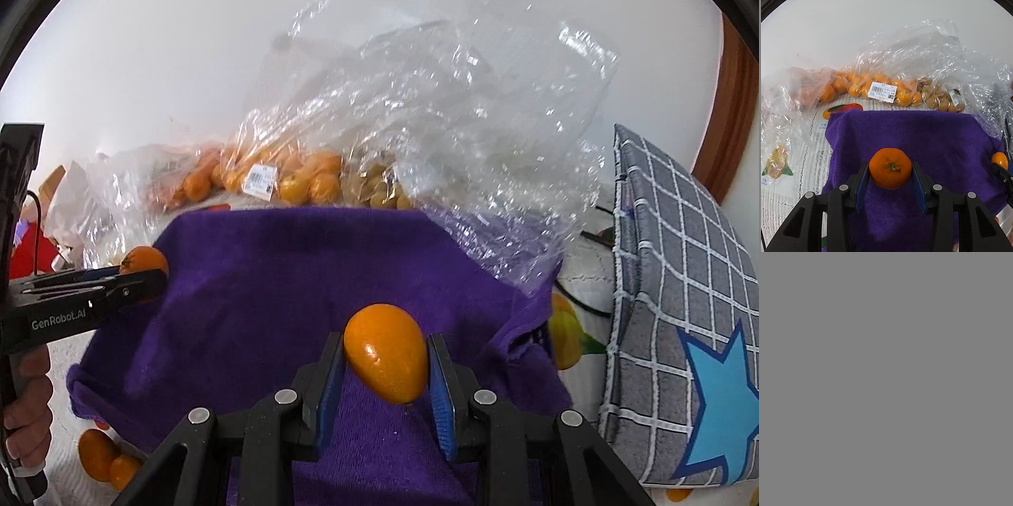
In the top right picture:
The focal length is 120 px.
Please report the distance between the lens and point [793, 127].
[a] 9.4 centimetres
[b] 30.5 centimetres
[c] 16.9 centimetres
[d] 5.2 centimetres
[c] 16.9 centimetres
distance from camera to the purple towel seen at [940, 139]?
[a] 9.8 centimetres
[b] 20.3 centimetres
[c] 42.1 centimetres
[b] 20.3 centimetres
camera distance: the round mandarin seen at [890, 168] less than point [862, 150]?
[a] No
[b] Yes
[b] Yes
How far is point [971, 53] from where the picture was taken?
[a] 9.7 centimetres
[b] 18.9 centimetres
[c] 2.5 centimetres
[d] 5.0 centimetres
[b] 18.9 centimetres
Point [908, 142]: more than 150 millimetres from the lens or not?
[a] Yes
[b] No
[a] Yes
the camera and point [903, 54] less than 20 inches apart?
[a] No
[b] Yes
[b] Yes
